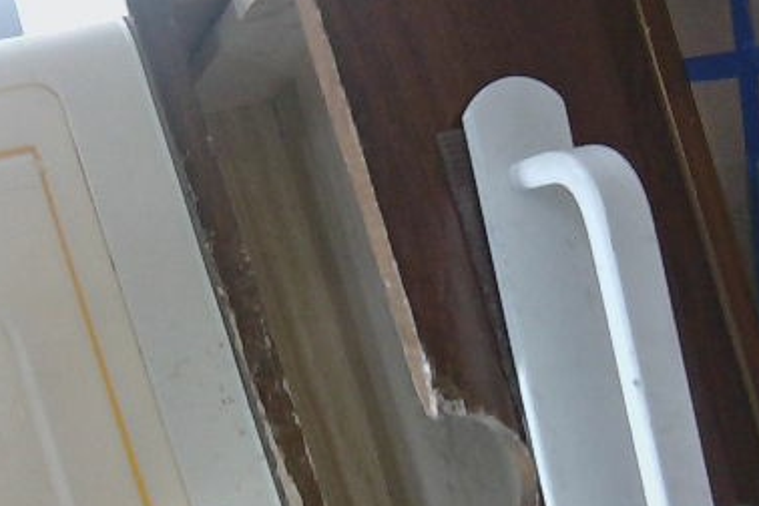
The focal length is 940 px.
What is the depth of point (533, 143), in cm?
22.3
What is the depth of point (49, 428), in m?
0.283
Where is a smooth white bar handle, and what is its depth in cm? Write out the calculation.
Location: (581, 268)
Endpoints: (535, 452), (694, 418)
Size in the image = √((694 − 535)² + (452 − 418)²) = 163 px
True size ≈ 3.8 cm
Distance from the camera = focal length × true size ÷ size in the image = 940 × 3.8 ÷ 163 = 21.9 cm
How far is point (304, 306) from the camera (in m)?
0.309
